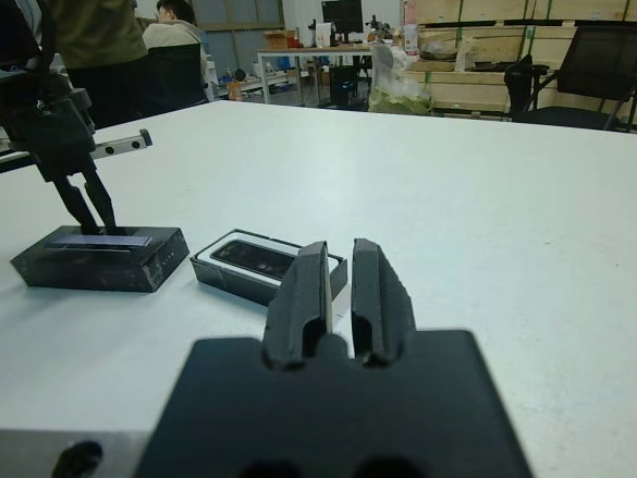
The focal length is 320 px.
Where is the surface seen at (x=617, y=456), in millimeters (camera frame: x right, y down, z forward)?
(128, 93, 120)

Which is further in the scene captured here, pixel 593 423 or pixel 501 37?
pixel 501 37

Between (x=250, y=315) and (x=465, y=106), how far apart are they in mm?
2693

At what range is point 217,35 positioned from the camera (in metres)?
4.128

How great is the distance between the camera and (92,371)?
7.33 inches

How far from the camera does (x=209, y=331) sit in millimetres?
205

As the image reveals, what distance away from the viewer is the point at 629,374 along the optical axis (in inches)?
5.99

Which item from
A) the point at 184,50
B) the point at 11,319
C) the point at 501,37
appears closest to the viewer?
the point at 11,319

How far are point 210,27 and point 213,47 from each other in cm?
19.9

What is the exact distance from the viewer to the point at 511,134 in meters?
0.523

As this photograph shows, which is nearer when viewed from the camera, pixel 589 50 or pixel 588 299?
pixel 588 299

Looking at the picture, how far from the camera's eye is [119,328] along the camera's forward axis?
216mm

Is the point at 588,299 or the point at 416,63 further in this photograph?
the point at 416,63

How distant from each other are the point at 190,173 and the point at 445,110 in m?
2.504

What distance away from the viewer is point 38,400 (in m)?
0.173

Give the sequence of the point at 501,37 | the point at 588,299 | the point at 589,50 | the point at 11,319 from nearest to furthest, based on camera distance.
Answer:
the point at 588,299 → the point at 11,319 → the point at 589,50 → the point at 501,37

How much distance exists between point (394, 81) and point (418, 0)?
85.1 centimetres

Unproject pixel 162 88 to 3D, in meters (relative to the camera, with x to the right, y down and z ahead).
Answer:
(-0.659, -0.636, 1.469)

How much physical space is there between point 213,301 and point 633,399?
248mm

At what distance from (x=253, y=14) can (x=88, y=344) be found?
16.813ft

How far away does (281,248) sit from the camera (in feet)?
0.800

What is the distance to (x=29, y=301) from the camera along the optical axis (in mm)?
250

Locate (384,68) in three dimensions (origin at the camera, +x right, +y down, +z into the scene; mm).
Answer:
(515, -1315, 2559)
